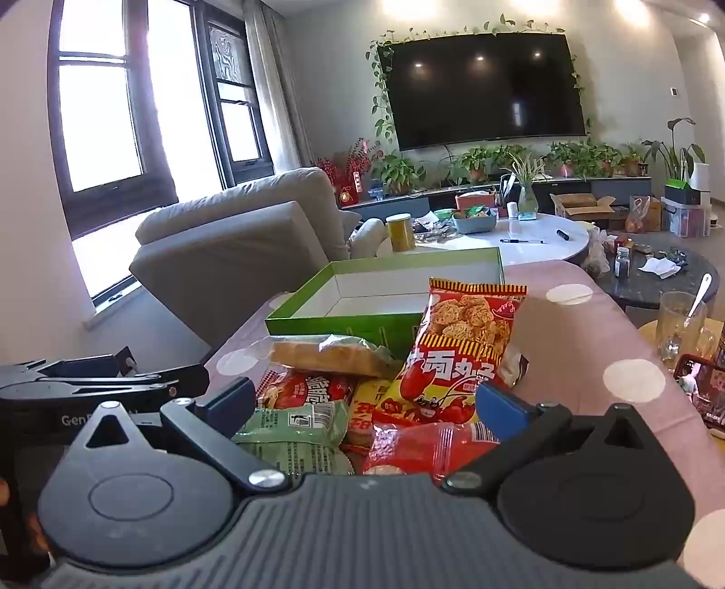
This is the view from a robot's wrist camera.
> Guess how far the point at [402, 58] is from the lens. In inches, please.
82.1 inches.
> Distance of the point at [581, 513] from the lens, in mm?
39 millimeters.
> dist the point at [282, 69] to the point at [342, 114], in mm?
622 millimeters.
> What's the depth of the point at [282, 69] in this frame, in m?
2.102 meters.
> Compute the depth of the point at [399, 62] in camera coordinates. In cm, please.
210.2 centimeters.
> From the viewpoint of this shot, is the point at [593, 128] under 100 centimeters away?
No.
